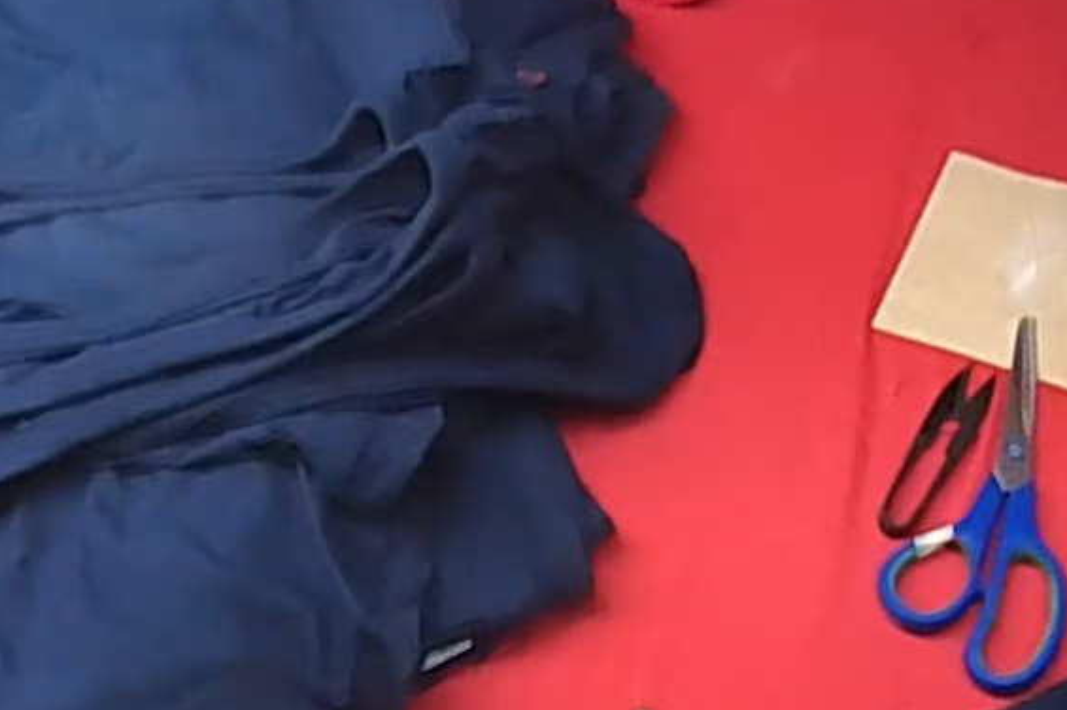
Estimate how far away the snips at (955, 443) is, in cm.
59.5
